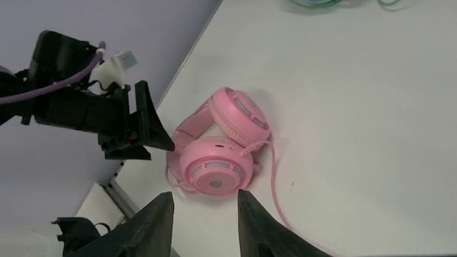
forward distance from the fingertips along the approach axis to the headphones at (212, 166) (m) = 0.197
